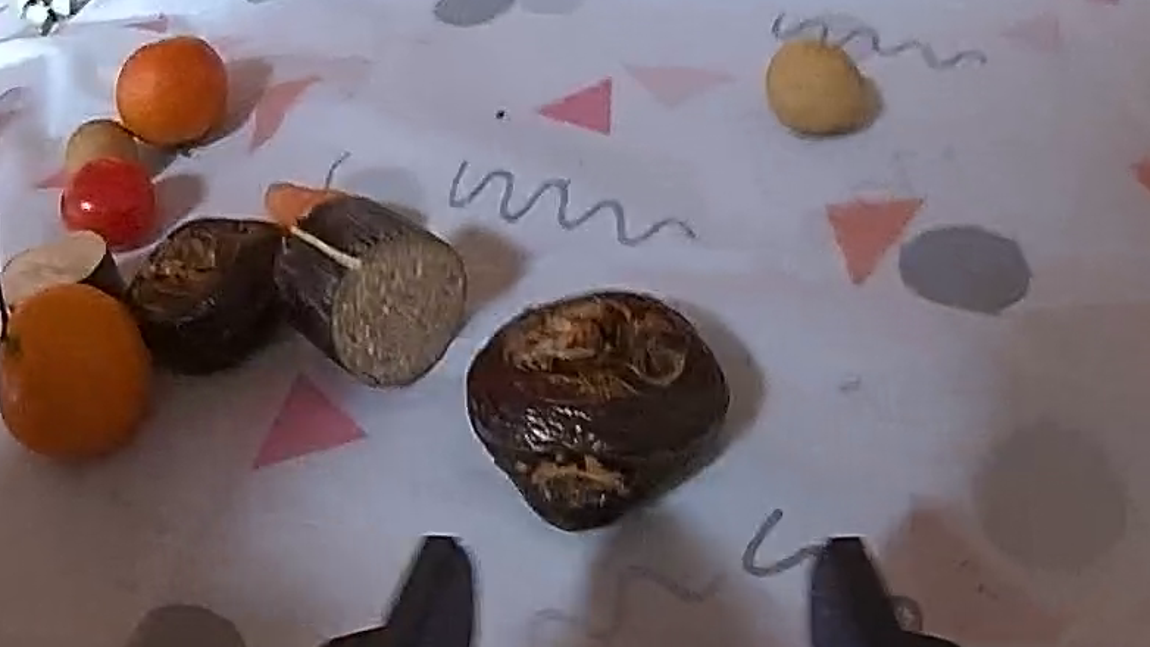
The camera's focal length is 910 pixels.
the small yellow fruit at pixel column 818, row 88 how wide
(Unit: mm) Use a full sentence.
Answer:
In reality, the small yellow fruit at pixel column 818, row 88 is 28 mm wide.
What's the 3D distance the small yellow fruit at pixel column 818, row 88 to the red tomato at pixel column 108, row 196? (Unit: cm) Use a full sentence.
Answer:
Going straight from the small yellow fruit at pixel column 818, row 88 to the red tomato at pixel column 108, row 196 covers 20.1 cm.
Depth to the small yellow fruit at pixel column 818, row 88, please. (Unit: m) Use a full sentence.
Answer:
Along the camera's viewing axis, the small yellow fruit at pixel column 818, row 88 is 0.226 m out.
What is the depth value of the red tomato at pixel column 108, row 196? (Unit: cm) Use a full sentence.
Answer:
The camera is separated from the red tomato at pixel column 108, row 196 by 22.8 cm.
